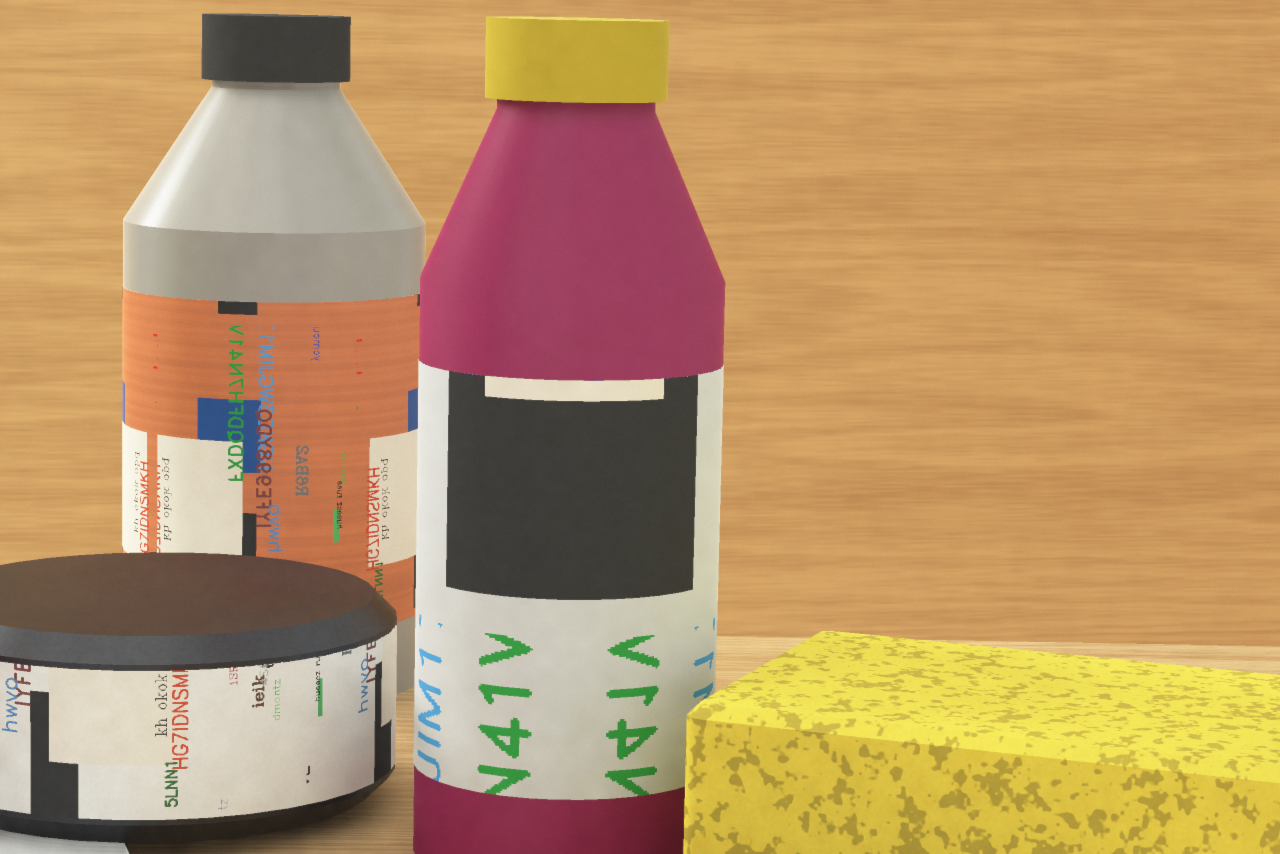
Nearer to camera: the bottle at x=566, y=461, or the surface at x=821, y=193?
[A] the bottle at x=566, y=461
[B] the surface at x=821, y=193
[A]
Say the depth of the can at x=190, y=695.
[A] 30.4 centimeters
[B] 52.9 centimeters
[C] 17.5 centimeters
[B]
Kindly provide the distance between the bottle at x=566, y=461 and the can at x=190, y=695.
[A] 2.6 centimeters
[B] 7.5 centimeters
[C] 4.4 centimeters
[B]
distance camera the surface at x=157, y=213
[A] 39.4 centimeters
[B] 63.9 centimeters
[B]
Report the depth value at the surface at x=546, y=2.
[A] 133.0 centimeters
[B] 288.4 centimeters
[B]
